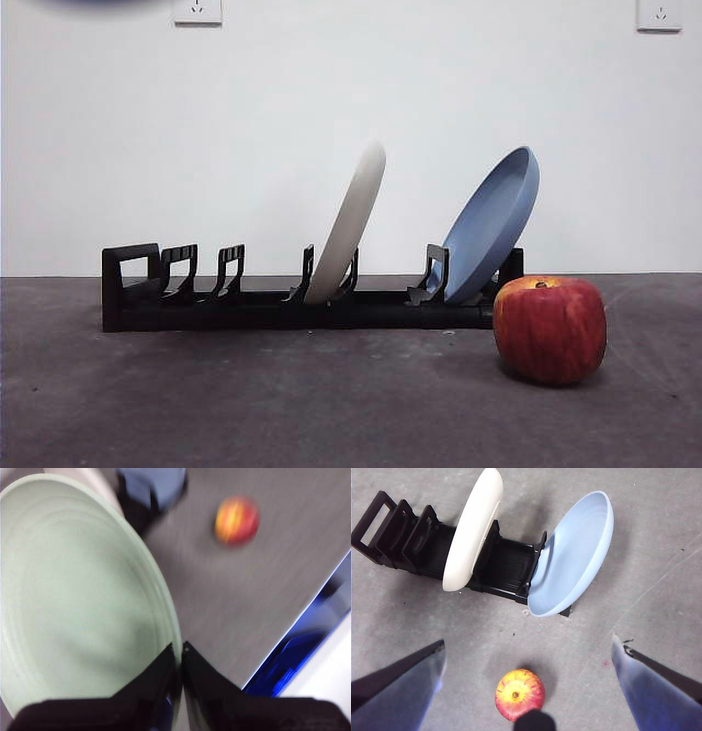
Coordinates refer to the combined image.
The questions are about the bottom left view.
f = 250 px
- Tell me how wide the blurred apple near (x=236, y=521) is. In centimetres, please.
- Around 7.5cm, I'd say.
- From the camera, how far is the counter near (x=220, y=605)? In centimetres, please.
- Somewhere near 44.2cm.
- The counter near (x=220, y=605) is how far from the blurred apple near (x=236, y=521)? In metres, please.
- Straight line: 0.150m.
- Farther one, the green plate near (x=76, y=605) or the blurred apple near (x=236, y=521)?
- The farther one is the blurred apple.
